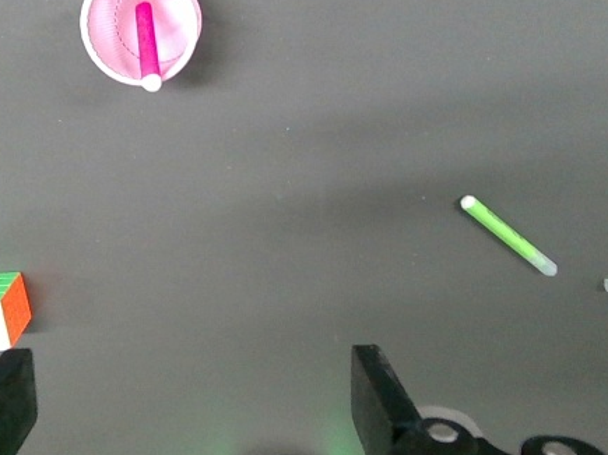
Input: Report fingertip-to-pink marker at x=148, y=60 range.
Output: I estimate 29.7 cm.
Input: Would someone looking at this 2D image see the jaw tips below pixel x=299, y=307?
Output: Yes.
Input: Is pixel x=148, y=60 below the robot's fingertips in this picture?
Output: No.
